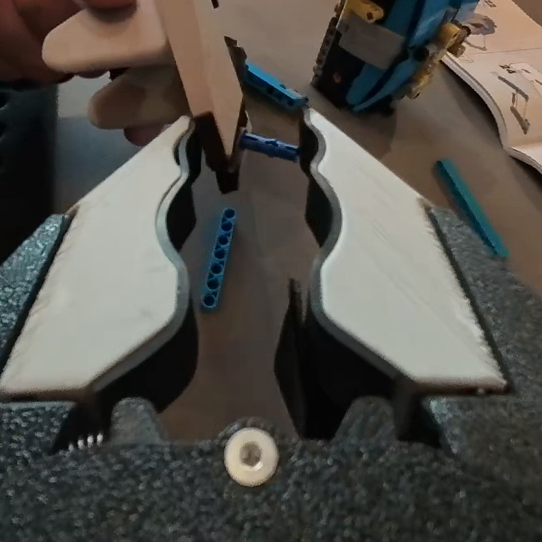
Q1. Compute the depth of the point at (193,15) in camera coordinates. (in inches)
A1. 4.8 inches or so.

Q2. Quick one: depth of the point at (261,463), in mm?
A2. The depth is 60 millimeters.

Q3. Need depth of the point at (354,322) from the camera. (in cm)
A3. The camera is 7.5 centimeters from the point at (354,322).

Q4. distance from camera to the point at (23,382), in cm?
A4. Estimated at 6.7 centimeters.

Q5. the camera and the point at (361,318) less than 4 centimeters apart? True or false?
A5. false

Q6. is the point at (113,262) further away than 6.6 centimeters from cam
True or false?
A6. true

